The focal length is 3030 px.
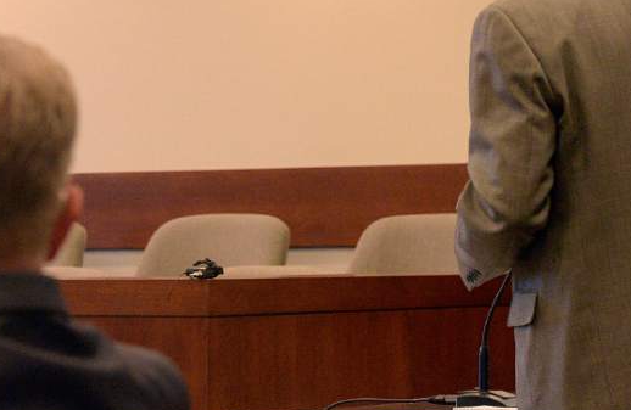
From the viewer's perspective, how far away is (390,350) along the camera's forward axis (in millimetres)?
7053

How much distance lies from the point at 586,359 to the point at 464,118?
8.23 m

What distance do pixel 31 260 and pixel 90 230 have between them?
10.9 metres

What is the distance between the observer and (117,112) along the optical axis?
13.4 m

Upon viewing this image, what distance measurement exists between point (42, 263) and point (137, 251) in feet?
35.4

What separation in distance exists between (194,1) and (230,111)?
54 centimetres

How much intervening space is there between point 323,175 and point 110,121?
53.1 inches

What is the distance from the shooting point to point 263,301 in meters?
6.67

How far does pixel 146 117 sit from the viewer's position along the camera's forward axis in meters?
13.3

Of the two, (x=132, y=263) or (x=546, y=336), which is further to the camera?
(x=132, y=263)

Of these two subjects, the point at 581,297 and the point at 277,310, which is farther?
the point at 277,310

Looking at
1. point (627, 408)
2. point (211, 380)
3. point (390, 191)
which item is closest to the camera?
point (627, 408)

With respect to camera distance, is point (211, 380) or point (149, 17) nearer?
point (211, 380)

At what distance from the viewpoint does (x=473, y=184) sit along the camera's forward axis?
425cm

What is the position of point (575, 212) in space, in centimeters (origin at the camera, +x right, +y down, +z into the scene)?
(36, 1, 420)

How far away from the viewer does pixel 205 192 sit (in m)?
12.9

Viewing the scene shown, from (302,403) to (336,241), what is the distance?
5.60m

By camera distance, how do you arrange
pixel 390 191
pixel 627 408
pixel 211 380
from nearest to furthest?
pixel 627 408
pixel 211 380
pixel 390 191

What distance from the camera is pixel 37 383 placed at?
2108mm

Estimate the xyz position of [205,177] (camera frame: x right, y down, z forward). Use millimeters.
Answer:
(-469, -119, 12876)

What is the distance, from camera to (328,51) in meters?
12.8

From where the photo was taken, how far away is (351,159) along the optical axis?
1258cm

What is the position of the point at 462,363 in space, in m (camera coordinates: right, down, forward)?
(0.35, 0.38, 7.25)
